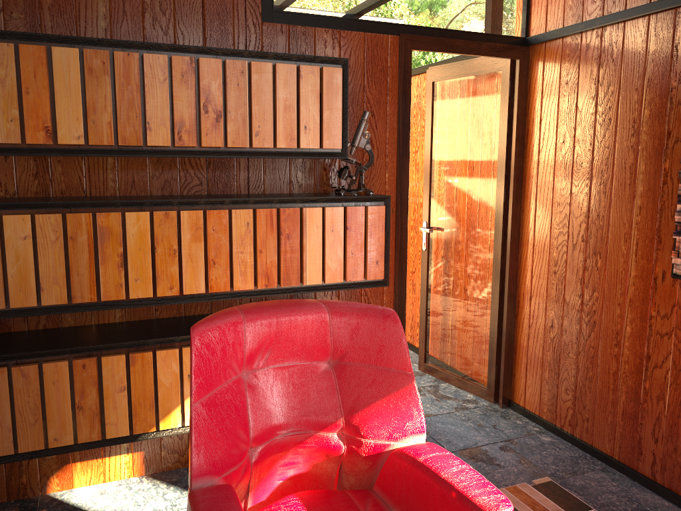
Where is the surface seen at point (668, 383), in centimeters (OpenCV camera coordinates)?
(132, 51, 237)

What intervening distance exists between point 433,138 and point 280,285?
1711mm

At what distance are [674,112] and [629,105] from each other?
0.71 ft

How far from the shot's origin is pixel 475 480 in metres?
1.28

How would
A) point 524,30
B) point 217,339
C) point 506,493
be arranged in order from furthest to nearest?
point 524,30 → point 506,493 → point 217,339

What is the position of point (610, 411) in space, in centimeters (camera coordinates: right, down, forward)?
(121, 70, 265)

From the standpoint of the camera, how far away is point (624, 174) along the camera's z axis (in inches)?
98.7

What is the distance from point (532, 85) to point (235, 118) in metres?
1.63

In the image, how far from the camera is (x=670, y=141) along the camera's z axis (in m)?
2.30

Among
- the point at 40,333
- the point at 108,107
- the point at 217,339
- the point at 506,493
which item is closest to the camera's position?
the point at 217,339

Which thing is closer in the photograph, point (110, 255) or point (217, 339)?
point (217, 339)

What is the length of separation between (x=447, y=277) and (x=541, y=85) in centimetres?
122

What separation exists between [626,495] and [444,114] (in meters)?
2.19

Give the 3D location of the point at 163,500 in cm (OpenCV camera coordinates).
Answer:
(-71, 98, 236)

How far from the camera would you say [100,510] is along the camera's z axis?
2292 mm

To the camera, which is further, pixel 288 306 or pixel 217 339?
pixel 288 306

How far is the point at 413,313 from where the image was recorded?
425cm

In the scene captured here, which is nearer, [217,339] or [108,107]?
[217,339]

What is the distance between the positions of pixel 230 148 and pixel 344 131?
18.4 inches

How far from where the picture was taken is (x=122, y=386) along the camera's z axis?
2.14 m

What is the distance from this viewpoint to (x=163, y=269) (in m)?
2.14

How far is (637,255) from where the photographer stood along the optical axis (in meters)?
2.47

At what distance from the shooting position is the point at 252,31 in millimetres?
2454
